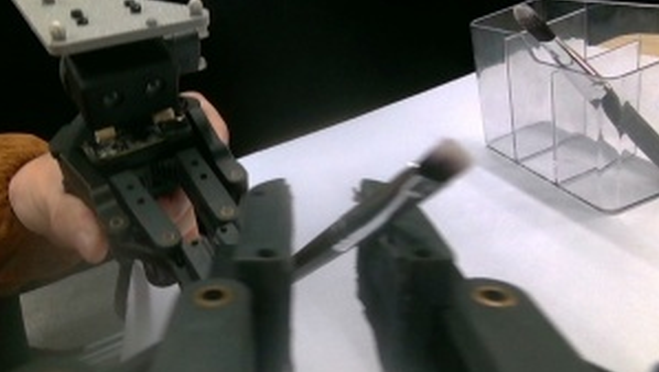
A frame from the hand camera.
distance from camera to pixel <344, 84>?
87.4 cm or so.
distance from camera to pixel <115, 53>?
19.5 cm or so.
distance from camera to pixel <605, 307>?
24.1 cm or so.
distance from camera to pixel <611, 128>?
27.3 cm or so.
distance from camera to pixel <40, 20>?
17.6 cm or so.
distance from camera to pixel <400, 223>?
8.5 cm or so.
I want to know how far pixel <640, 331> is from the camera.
Somewhere near 22.6 cm.
